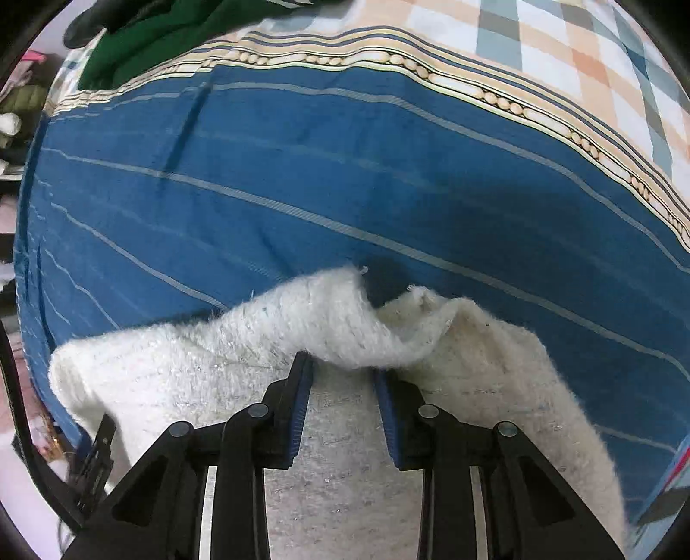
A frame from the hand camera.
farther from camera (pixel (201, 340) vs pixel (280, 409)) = pixel (201, 340)
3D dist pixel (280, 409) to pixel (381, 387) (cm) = 3.6
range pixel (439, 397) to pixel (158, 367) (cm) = 13.5
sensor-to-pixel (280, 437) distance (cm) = 6.5
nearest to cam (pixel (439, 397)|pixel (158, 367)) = pixel (439, 397)
